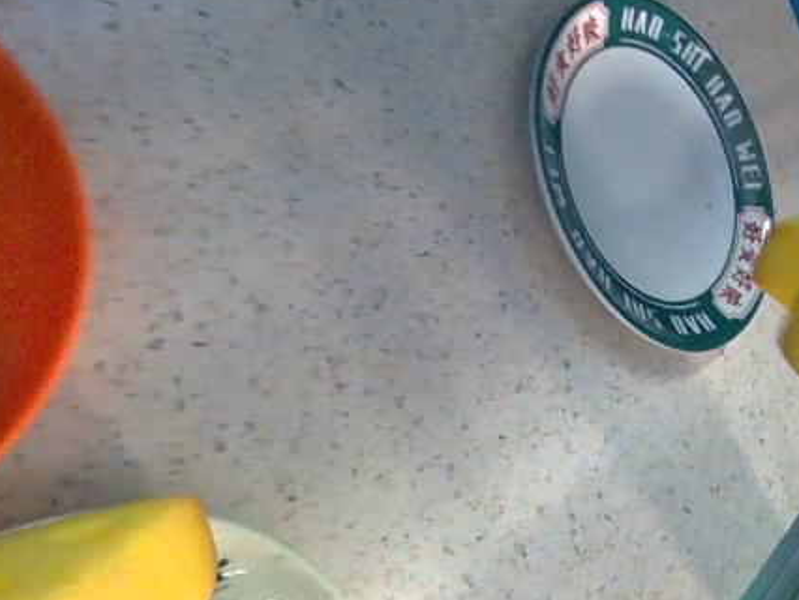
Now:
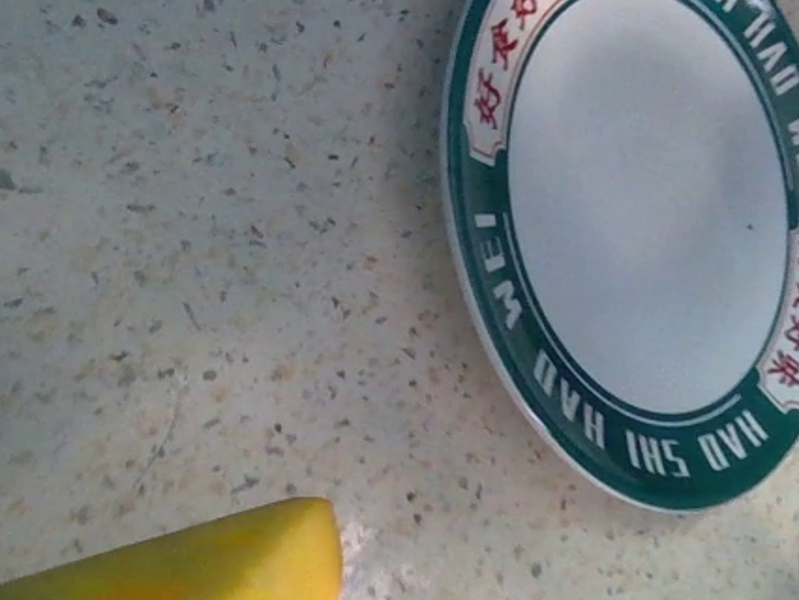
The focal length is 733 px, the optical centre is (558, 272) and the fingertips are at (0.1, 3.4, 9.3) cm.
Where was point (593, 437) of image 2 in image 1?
[604, 286]
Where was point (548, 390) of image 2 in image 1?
[579, 249]
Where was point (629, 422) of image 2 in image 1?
[626, 289]
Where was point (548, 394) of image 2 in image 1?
[580, 248]
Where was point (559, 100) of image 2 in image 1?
[591, 103]
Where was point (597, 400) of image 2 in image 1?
[607, 269]
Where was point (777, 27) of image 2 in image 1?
[726, 84]
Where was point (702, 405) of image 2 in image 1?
[674, 300]
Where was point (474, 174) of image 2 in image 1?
[545, 123]
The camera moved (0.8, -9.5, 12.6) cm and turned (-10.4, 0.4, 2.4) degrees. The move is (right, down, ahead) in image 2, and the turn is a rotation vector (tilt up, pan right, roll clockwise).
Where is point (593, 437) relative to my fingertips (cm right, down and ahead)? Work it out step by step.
Match in image 1: (604, 286)
Lens distortion: small
With the camera's turn undone = (604, 286) rotated by (10.4, -0.4, -2.4) degrees = (597, 150)
Parallax in y = 150 - 437 = -287 px
Pixels from centre = 150 - 272 = -122 px
Depth = (focal length · move down - pixels from centre · move ahead) / parallax = (733 · (-9.5) - (-122) · 12.6) / (-287) = (-6963.5 - (-1537.2)) / (-287) = -5426.3 / (-287) = 18.9 cm
Right of the camera = (x - centre x) · depth / focal length = (593 - 558) · 18.9 / 733 = 0.9 cm
Down from the camera = (y - centre y) · depth / focal length = (437 - 272) · 18.9 / 733 = 4.3 cm
Offset = (right, down, depth) - fingertips = (0.9, 4.3, 18.9) - (0.1, 3.4, 9.3) = (0.8, 0.9, 9.6) cm
Between the fingers? no
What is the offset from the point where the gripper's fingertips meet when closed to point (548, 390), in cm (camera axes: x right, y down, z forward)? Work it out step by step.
Match in image 1: (579, 249)
Lens distortion: small
With the camera's turn undone = (579, 249) rotated by (10.4, -0.4, -2.4) degrees = (570, 113)
Parallax in y = 113 - 390 = -277 px
Pixels from centre = 113 - 272 = -159 px
Depth = (focal length · move down - pixels from centre · move ahead) / parallax = (733 · (-9.5) - (-159) · 12.6) / (-277) = (-6963.5 - (-2003.4)) / (-277) = -4960.1 / (-277) = 17.9 cm
Right of the camera = (x - centre x) · depth / focal length = (548 - 558) · 17.9 / 733 = -0.2 cm
Down from the camera = (y - centre y) · depth / focal length = (390 - 272) · 17.9 / 733 = 2.9 cm
Offset = (right, down, depth) - fingertips = (-0.2, 2.9, 17.9) - (0.1, 3.4, 9.3) = (-0.3, -0.5, 8.6) cm
Between the fingers? no
